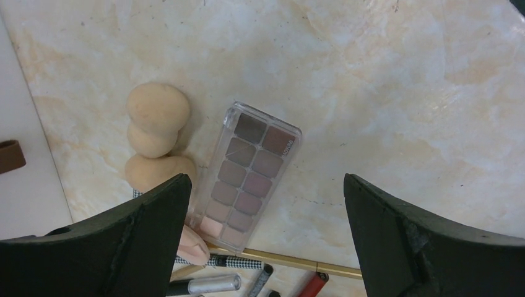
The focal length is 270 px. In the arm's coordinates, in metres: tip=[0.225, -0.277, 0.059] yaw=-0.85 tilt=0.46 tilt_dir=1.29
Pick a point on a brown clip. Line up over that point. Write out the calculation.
Brown clip: pixel (12, 154)
Spot straight below the gripper: (282, 148)
Gap right in the picture ≈ -0.204 m
Gap up in the picture ≈ -0.014 m
Picture right, in the arm's axes = (cos(yaw), sin(yaw)) = (cos(-0.85), sin(-0.85)) = (0.660, -0.751)
Picture up, in the arm's axes = (-sin(yaw), cos(yaw)) = (0.751, 0.660)
Move = gap right × picture right + gap up × picture up = -0.204 × (0.660, -0.751) + (-0.014) × (0.751, 0.660) = (-0.145, 0.144) m
New position = tip + move = (0.225, -0.277) + (-0.145, 0.144) = (0.080, -0.133) m
Length of the move = √((-0.145)² + 0.144²) = 0.204 m
Lined up before moving (within 0.02 m)? 0.204 ≥ 0.02, so no
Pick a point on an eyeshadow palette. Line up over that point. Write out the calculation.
Eyeshadow palette: pixel (259, 140)
Spot straight below the gripper: (282, 148)
Gap right in the picture ≈ -0.017 m
Gap up in the picture ≈ 0.003 m
Picture right, in the arm's axes = (cos(yaw), sin(yaw)) = (cos(-0.85), sin(-0.85)) = (0.660, -0.751)
Picture up, in the arm's axes = (-sin(yaw), cos(yaw)) = (0.751, 0.660)
Move = gap right × picture right + gap up × picture up = -0.017 × (0.660, -0.751) + 0.003 × (0.751, 0.660) = (-0.009, 0.015) m
New position = tip + move = (0.225, -0.277) + (-0.009, 0.015) = (0.216, -0.262) m
Length of the move = √((-0.009)² + 0.015²) = 0.017 m
Lined up before moving (within 0.02 m)? 0.017 < 0.02, so yes
